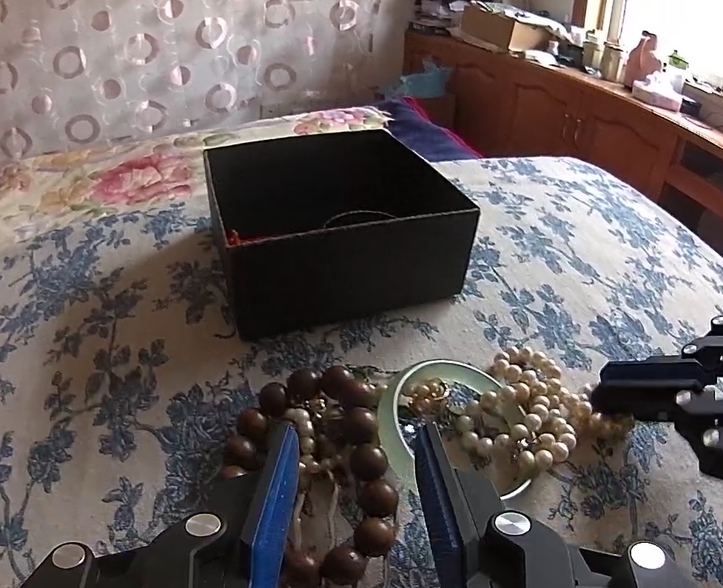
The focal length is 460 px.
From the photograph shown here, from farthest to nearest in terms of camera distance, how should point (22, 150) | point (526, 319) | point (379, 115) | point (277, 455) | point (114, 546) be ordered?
1. point (22, 150)
2. point (379, 115)
3. point (526, 319)
4. point (114, 546)
5. point (277, 455)

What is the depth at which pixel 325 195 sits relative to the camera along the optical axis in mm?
320

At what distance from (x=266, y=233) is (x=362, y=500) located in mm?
214

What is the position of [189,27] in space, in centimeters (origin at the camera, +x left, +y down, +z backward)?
(74.5, -118.4, -165.8)

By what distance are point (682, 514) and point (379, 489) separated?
0.145 meters

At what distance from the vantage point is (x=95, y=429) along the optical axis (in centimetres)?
17.6

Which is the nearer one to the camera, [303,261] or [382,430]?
[382,430]

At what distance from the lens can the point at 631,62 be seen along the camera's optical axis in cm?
128.7

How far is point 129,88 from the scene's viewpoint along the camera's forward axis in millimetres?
1690

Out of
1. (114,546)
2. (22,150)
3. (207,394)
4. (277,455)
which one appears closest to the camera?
(277,455)

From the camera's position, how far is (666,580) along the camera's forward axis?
0.051m

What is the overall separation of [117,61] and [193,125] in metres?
0.499

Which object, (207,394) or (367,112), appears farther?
(367,112)

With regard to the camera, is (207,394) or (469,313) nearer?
(207,394)

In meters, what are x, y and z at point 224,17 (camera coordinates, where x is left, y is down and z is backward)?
(0.601, -1.243, -1.697)

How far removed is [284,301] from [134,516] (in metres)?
0.119

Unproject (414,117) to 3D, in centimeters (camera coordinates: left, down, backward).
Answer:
(-17.3, -57.9, -140.8)

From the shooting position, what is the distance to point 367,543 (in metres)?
0.131

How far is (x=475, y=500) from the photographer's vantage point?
8.2 centimetres

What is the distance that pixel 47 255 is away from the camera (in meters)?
0.282

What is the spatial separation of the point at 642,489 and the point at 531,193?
28.4 centimetres

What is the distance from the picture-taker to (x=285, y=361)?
21.7 cm

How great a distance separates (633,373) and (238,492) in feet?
0.624
